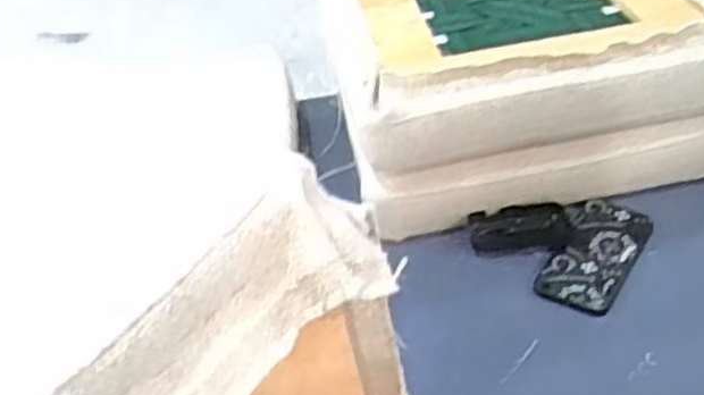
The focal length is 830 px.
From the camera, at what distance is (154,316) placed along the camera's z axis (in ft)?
1.03

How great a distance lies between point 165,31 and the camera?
5.689 feet

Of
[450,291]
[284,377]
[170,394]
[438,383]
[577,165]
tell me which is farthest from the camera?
[577,165]

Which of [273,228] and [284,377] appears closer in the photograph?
[273,228]

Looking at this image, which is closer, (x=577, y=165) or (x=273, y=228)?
(x=273, y=228)

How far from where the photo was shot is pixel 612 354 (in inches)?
31.58

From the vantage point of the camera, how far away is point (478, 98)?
0.87 m

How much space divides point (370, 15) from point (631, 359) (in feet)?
1.69

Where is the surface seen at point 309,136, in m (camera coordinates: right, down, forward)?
(-0.056, -0.081, 1.145)

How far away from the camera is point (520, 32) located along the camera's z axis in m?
1.02

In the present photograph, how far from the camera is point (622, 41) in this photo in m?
0.88

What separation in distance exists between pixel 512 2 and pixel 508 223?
0.32m

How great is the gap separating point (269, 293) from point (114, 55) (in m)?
1.42

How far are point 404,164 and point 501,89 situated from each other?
12.8cm

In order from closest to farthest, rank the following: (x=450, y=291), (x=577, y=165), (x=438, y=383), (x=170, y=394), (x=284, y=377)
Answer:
(x=170, y=394) < (x=284, y=377) < (x=438, y=383) < (x=450, y=291) < (x=577, y=165)

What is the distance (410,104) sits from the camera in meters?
0.86

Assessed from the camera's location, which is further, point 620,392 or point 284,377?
point 620,392

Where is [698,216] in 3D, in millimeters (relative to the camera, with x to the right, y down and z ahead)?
(402, 21, 939)

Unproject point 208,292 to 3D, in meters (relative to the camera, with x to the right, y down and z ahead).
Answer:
(-0.056, 0.038, 0.334)

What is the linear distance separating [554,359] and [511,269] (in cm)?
11.6

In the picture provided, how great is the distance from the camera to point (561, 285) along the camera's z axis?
855mm

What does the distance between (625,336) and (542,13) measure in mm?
442

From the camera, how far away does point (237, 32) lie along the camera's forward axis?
1.70 metres
